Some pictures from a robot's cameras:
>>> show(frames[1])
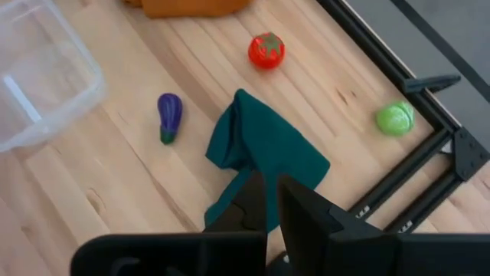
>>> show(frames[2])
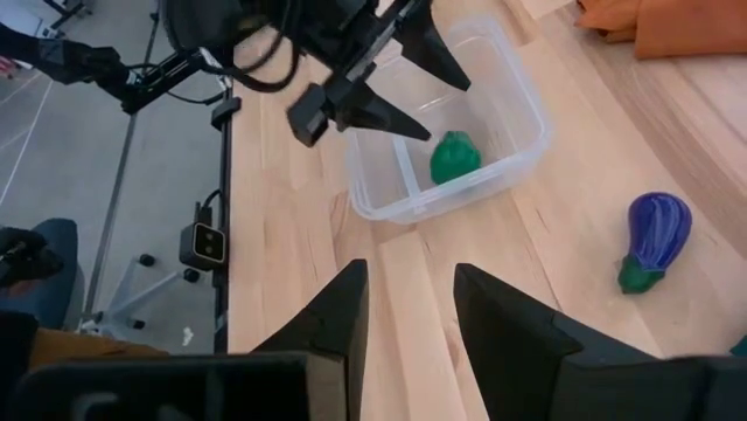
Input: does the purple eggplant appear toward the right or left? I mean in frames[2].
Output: Right
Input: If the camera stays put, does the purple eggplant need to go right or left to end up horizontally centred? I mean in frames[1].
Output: Right
